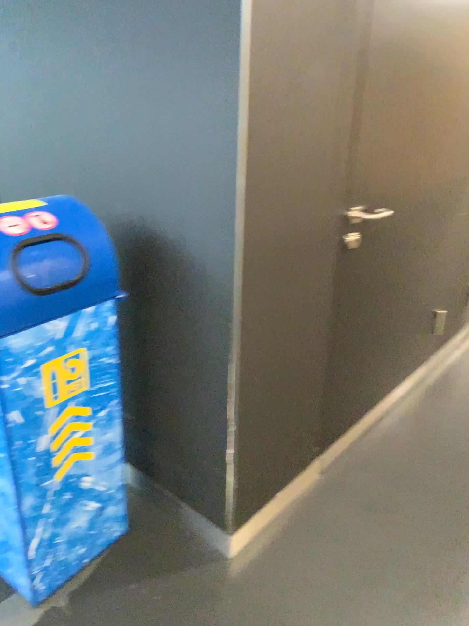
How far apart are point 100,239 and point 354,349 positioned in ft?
3.49

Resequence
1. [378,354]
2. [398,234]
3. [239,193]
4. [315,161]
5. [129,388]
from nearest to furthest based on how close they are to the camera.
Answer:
[239,193], [315,161], [129,388], [398,234], [378,354]

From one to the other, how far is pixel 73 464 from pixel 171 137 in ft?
3.06

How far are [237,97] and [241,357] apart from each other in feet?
2.13

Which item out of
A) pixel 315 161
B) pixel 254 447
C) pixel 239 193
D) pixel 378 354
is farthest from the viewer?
pixel 378 354

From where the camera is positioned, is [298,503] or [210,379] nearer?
[210,379]

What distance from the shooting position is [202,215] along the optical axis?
133 cm

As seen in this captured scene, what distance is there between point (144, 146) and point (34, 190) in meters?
0.66

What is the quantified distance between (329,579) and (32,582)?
0.87 meters

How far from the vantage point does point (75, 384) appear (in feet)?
4.54

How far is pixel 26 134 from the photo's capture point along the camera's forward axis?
70.5 inches

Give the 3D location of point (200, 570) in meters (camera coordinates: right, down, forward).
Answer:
(-0.10, 0.82, 1.61)

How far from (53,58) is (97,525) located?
144 centimetres

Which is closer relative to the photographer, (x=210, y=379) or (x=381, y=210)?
(x=210, y=379)

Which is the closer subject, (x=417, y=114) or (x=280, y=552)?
(x=280, y=552)

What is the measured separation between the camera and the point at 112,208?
158 centimetres

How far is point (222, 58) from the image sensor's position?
1.16m

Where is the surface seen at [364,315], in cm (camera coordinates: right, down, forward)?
(49, 3, 194)

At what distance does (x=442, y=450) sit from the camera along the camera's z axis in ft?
7.16

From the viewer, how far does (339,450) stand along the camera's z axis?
6.96 ft

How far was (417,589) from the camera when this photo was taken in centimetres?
157

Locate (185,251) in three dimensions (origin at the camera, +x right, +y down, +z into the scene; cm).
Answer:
(-13, -15, 141)

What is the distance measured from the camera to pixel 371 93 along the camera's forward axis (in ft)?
5.12
